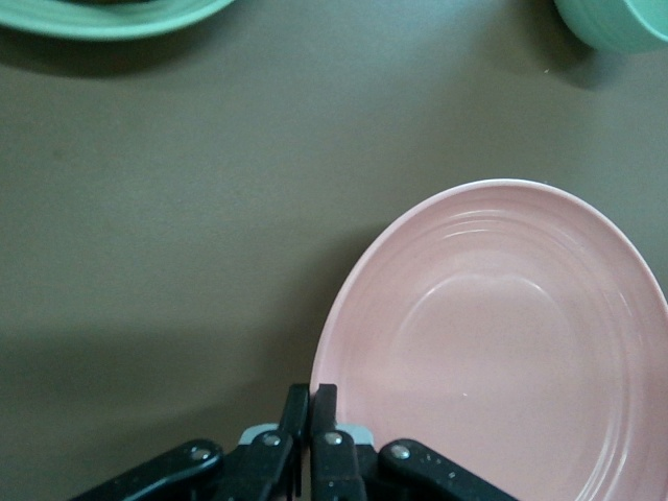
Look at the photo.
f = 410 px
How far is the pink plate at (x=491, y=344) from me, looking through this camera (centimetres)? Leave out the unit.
19
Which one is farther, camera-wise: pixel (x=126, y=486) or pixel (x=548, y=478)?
pixel (x=548, y=478)
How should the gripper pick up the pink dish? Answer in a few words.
Grip it by the rim.
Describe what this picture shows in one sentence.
A black gripper is at the edge of a pink plate on a greyish surface, with parts of two green dishes visible at the top.
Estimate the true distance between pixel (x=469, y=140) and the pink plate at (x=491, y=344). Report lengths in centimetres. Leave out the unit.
14
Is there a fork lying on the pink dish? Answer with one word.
No
